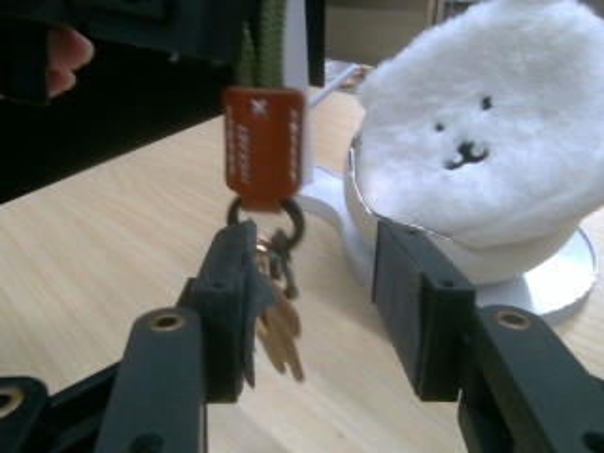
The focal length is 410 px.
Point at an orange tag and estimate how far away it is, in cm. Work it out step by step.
Position in the image: (263, 110)
Edges: (265, 89), (265, 210)
Span in the image = 210 − 89 = 121 px
Physical span ≈ 3.2 cm
Distance = focal length × physical span / span in the image = 410 × 3.2 / 121 = 10.8 cm
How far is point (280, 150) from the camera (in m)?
0.114
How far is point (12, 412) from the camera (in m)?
0.054
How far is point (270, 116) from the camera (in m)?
0.110
